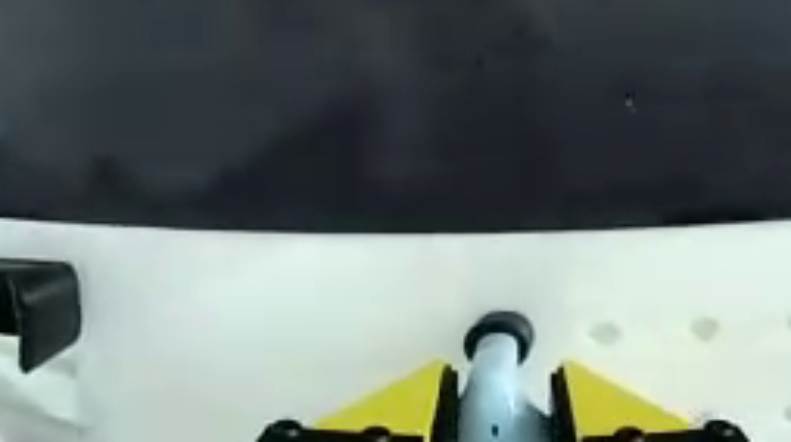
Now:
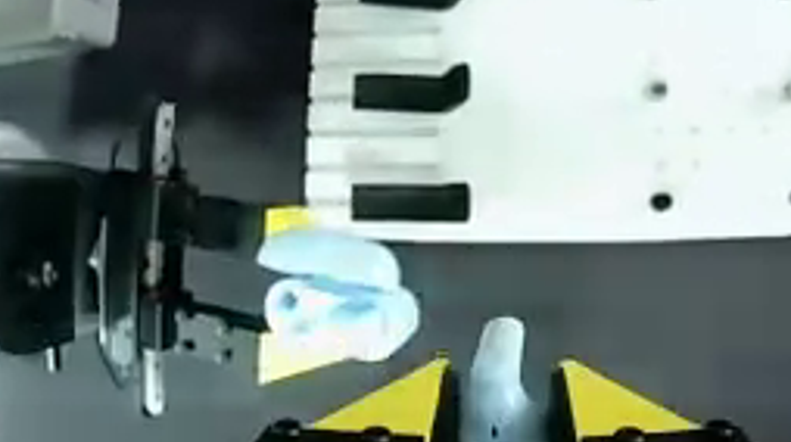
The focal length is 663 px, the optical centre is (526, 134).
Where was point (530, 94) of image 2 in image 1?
out of view
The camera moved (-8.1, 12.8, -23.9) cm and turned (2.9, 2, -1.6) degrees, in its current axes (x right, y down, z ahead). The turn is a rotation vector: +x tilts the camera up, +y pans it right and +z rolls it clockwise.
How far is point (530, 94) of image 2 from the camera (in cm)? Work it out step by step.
Match in image 1: out of view, so can't triangulate
Depth by eye ~ 36.3 cm
